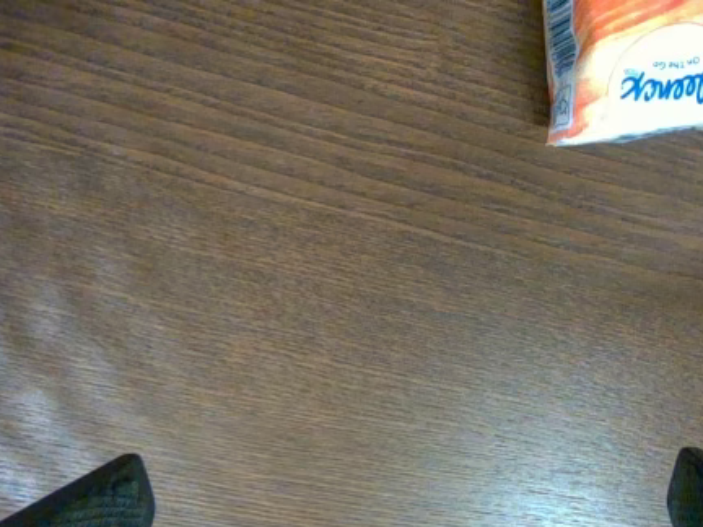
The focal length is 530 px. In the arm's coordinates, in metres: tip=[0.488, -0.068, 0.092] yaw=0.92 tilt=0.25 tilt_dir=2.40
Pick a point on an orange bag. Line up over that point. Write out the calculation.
Orange bag: at (646, 56)
Spot straight below the gripper: (406, 330)
Gap right in the picture: about 0.064 m
Gap up in the picture: about 0.086 m
Picture right, in the arm's axes = (cos(yaw), sin(yaw)) = (cos(0.92), sin(0.92)) = (0.606, 0.796)
Picture up, in the arm's axes = (-sin(yaw), cos(yaw)) = (-0.796, 0.606)
Move = gap right * picture right + gap up * picture up = 0.064 * (0.606, 0.796) + 0.086 * (-0.796, 0.606) = (-0.030, 0.103) m
Target = tip + move = (0.488, -0.068) + (-0.030, 0.103) = (0.458, 0.035) m
Length of the move = sqrt((-0.030)^2 + 0.103^2) = 0.107 m
Lined up to begin with (within 0.02 m)? 0.107 >= 0.02, so no
